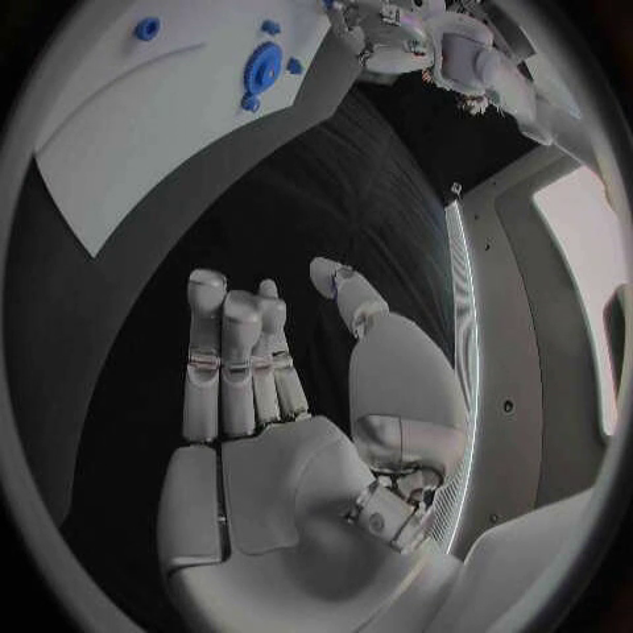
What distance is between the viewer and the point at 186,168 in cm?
16.2

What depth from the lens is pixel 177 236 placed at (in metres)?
0.24

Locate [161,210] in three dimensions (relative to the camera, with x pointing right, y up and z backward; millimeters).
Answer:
(-193, 109, -164)

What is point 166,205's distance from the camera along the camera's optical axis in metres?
0.17

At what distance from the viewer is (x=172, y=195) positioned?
0.554 feet

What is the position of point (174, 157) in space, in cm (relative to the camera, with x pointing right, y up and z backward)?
(-15.0, 14.0, -13.0)

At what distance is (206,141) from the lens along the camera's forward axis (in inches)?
6.28

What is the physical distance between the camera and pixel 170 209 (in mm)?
181

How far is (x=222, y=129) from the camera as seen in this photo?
16.9 cm

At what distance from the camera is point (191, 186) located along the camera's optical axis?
197mm

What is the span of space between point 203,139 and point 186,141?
0.097ft

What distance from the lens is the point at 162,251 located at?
217mm

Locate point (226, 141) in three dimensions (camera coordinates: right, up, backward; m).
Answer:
(-0.128, 0.210, -0.200)
